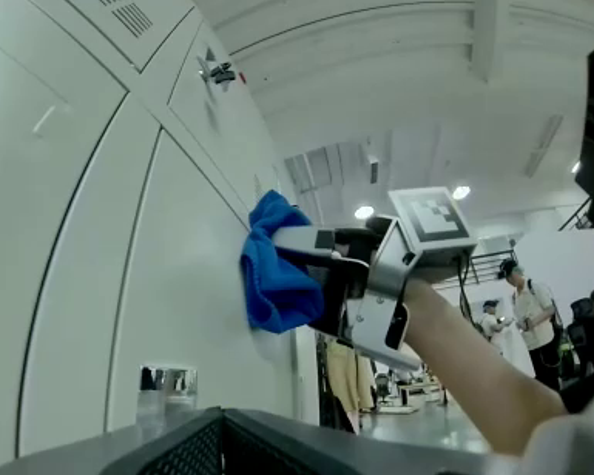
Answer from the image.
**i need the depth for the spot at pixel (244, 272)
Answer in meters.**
I'd say 0.213 meters.

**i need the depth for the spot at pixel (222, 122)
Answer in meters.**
I'd say 0.277 meters.

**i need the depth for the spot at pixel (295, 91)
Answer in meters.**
I'd say 1.603 meters.

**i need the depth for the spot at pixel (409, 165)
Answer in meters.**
I'd say 4.962 meters.

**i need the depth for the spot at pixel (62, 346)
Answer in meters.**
I'd say 0.041 meters.

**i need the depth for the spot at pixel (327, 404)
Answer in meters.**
I'd say 1.037 meters.

